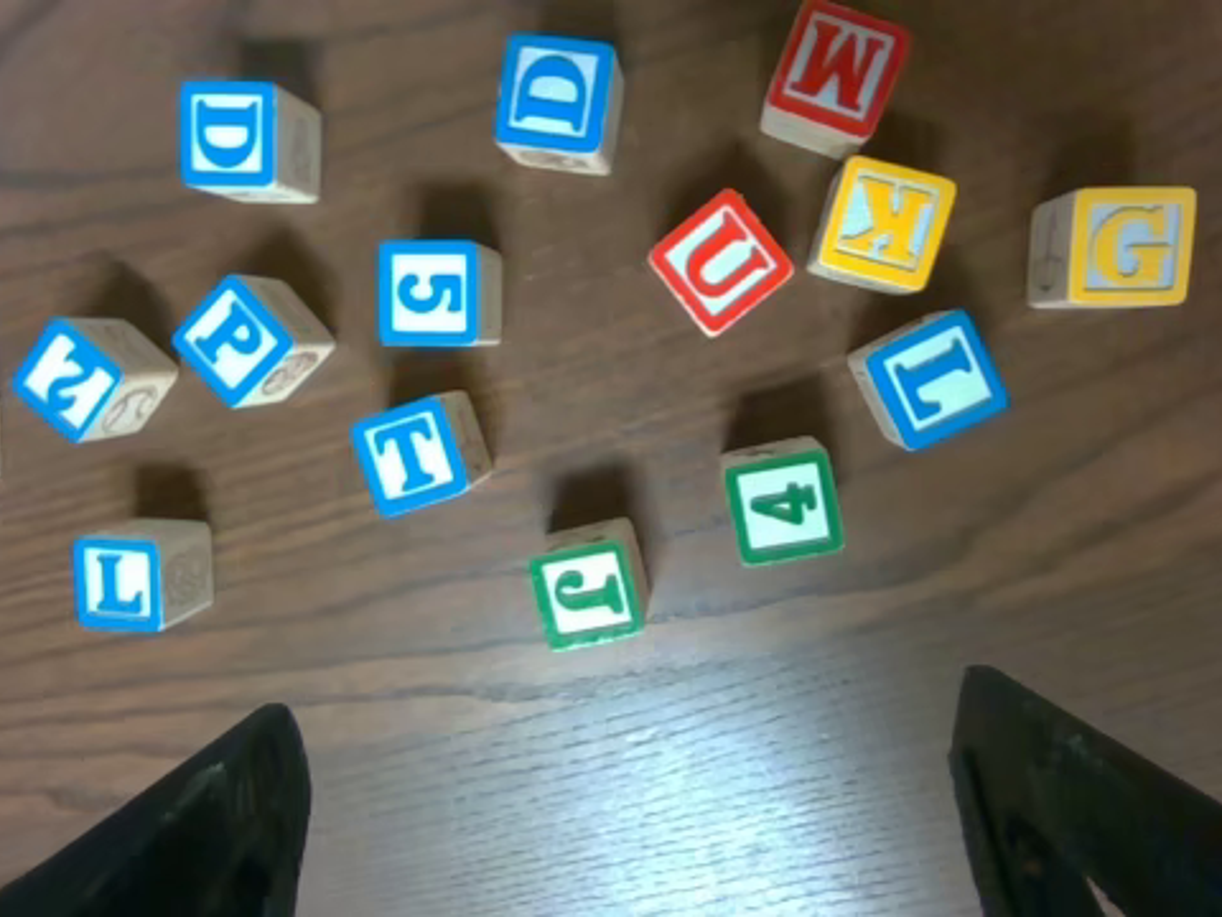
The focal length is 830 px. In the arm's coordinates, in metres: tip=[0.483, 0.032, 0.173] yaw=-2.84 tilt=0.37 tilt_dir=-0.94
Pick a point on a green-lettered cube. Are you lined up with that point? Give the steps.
Green-lettered cube: pixel (780, 472)
Going straight down, the gripper lands at: (675, 518)
Error right in the picture ~ 0.031 m
Error up in the picture ~ 0.019 m
Picture right, in the arm's axes = (cos(yaw), sin(yaw)) = (cos(-2.84), sin(-2.84)) = (-0.955, -0.297)
Picture up, in the arm's axes = (-sin(yaw), cos(yaw)) = (0.297, -0.955)
Move = error right * picture right + error up * picture up = 0.031 * (-0.955, -0.297) + 0.019 * (0.297, -0.955) = (-0.024, -0.027) m
Goal = tip + move = (0.483, 0.032) + (-0.024, -0.027) = (0.459, 0.005) m
Distance to move = sqrt((-0.024)**2 + (-0.027)**2) = 0.036 m
Lined up (within 0.02 m)? 0.036 >= 0.02, so no
